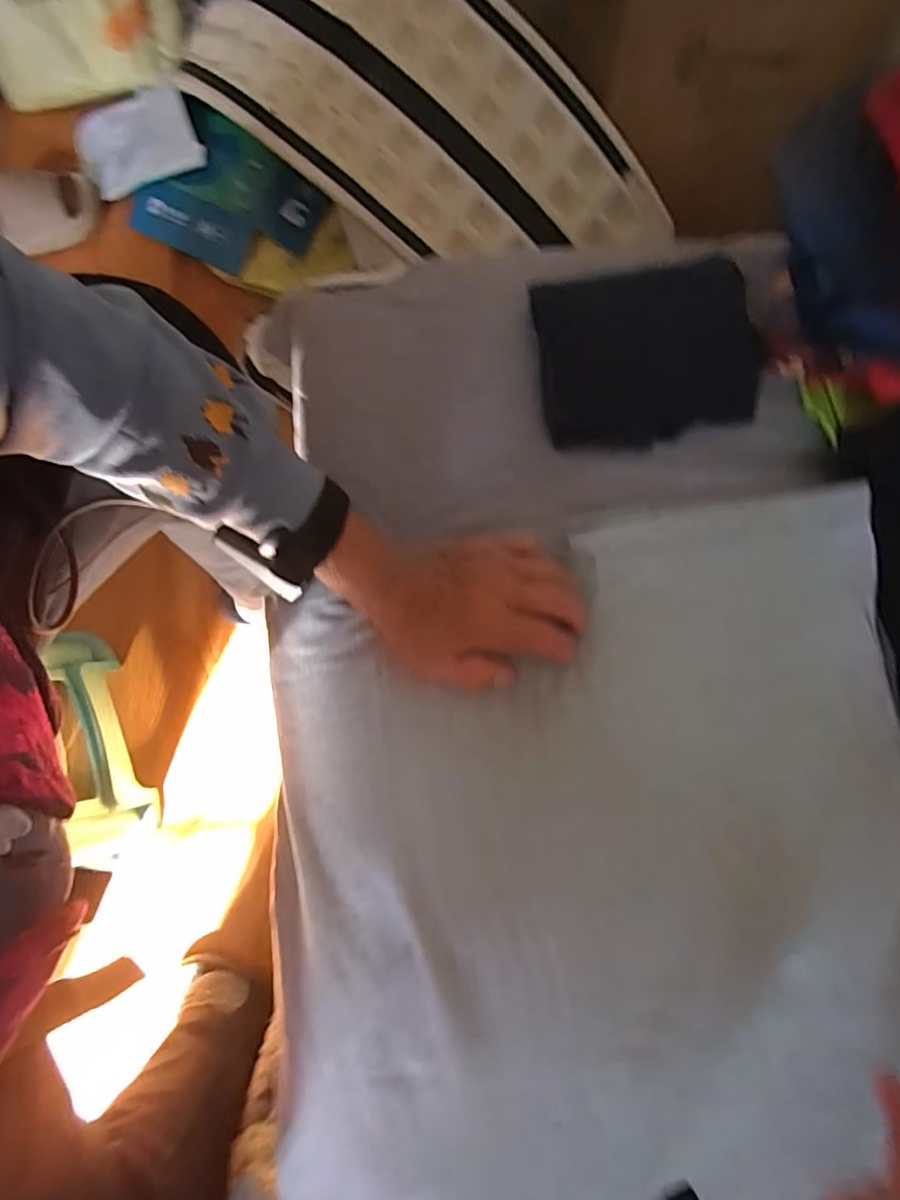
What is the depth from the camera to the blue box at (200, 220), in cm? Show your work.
Edges: (135, 194), (251, 252)
Actual size across the line of sight: about 19.9 cm
Size in the image = sqrt((251 - 135)^2 + (252 - 194)^2) = 130 px
Focal length: about 550 px
Distance = focal length * actual size / size in the image = 550 * 19.9 / 130 = 84.2 cm
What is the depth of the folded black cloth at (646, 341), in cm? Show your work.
Edges: (538, 375), (762, 338)
Actual size across the line of sight: about 16.6 cm
Size in the image = sqrt((762 - 538)^2 + (375 - 338)^2) = 227 px
Distance = focal length * actual size / size in the image = 550 * 16.6 / 227 = 40.2 cm
